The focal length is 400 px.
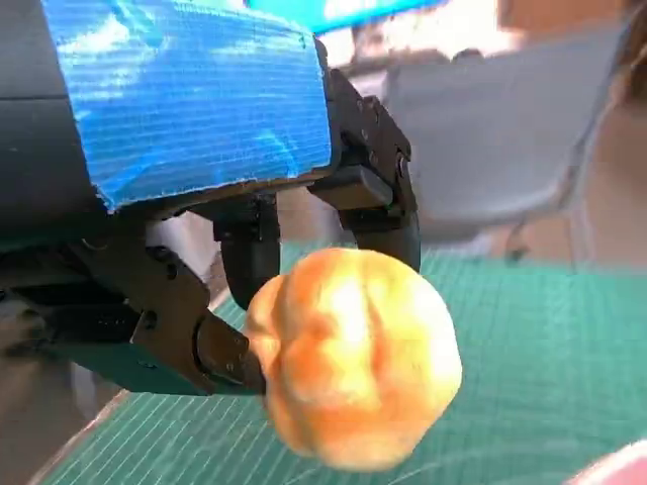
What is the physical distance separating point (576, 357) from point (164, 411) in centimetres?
26.1

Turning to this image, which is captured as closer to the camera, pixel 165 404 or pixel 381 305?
pixel 381 305

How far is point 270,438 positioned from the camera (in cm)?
22.7

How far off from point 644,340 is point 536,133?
710mm

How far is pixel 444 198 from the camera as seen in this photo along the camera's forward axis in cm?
91.4

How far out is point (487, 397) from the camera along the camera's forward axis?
22.5 centimetres

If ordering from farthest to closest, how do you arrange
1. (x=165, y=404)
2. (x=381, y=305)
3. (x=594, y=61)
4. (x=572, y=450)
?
1. (x=594, y=61)
2. (x=165, y=404)
3. (x=572, y=450)
4. (x=381, y=305)

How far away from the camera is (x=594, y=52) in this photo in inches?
29.54

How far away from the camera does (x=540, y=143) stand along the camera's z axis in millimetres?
845

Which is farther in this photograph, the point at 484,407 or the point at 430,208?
the point at 430,208

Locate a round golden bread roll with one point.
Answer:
(354, 360)

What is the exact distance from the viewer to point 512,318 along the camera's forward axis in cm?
27.4

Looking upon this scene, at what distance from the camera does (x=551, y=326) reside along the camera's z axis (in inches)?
10.28

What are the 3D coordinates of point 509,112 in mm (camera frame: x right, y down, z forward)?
(381, -271, 804)

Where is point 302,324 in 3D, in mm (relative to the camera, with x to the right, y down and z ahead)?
(-6, 23, 113)

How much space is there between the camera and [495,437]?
0.204m

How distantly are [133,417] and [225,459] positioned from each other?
79mm

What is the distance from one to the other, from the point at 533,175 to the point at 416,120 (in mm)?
298
